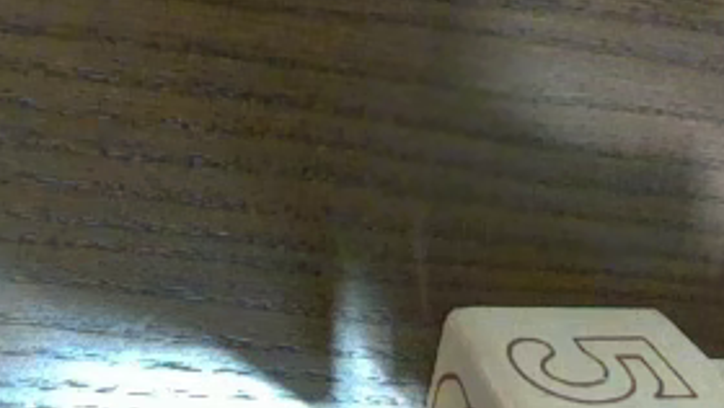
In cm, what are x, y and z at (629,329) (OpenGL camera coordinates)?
(3.3, -1.5, -10.2)

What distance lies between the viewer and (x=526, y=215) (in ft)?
0.327

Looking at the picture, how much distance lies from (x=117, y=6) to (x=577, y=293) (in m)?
0.064

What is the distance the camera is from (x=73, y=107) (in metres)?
0.084

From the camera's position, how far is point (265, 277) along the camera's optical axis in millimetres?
96

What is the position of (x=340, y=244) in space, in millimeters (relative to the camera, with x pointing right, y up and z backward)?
(-2, -5, -97)

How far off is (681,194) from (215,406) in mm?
62

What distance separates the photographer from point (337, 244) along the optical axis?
0.317ft

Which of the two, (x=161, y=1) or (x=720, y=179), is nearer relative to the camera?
(x=161, y=1)

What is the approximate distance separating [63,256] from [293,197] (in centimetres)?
2.5

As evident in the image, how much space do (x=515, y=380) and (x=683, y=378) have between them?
0.020 metres

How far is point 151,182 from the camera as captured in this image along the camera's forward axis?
8.9cm

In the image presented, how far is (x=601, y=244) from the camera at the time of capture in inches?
4.07

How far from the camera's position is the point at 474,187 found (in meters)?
0.097

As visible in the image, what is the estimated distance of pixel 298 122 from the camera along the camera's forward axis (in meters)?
0.090

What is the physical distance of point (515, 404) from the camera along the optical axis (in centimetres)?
8.5

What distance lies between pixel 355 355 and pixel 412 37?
0.129 ft

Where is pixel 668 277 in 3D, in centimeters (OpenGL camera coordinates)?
(3.9, -0.9, -10.8)
